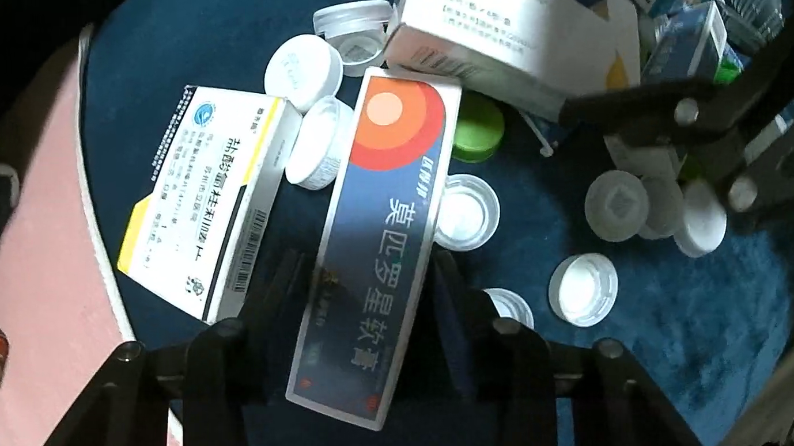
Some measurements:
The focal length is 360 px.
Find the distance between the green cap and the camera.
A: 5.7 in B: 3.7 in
A
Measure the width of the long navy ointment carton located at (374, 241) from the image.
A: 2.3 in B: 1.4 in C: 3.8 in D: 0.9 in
B
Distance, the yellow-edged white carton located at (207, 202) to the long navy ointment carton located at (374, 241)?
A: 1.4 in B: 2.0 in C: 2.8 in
C
